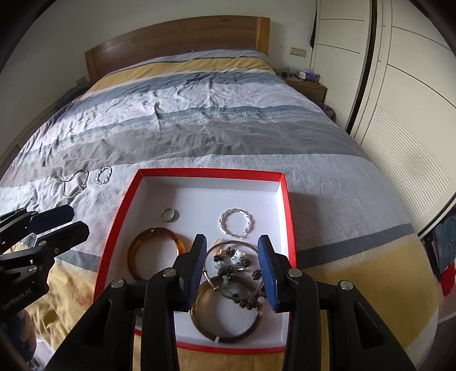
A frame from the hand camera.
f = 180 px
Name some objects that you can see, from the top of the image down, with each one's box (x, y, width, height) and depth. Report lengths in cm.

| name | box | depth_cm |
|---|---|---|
| wooden nightstand | [285, 76, 42, 27] | 123.2 |
| red and white box | [95, 168, 201, 186] | 23.4 |
| amber brown bangle | [127, 227, 59, 54] | 18.6 |

